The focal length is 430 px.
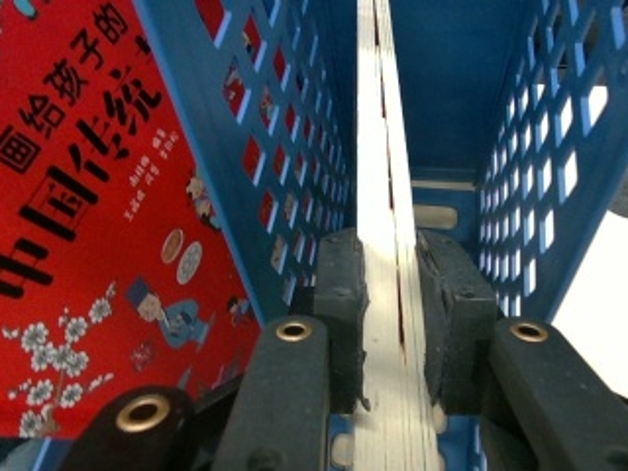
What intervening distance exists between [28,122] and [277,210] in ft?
0.227

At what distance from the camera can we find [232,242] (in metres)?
0.111

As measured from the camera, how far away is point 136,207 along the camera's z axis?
14.3cm

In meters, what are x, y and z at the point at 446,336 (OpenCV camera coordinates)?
(0.024, 0.018, 0.075)

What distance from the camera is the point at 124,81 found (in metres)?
0.131

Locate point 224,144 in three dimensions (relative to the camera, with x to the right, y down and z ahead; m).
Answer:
(-0.021, -0.022, 0.102)

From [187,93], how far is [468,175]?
227 mm

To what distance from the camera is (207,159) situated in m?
0.095

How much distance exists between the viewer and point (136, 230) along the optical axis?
0.144m

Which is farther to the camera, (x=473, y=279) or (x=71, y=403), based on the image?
(x=71, y=403)

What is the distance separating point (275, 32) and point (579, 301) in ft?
0.713

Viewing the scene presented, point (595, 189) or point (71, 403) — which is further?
point (71, 403)

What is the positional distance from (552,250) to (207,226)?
125mm

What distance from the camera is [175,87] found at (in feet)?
0.267

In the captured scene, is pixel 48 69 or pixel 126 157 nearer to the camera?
pixel 48 69

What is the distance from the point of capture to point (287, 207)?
15.5 centimetres

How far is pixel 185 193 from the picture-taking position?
161 mm

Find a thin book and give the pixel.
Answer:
(383, 197)
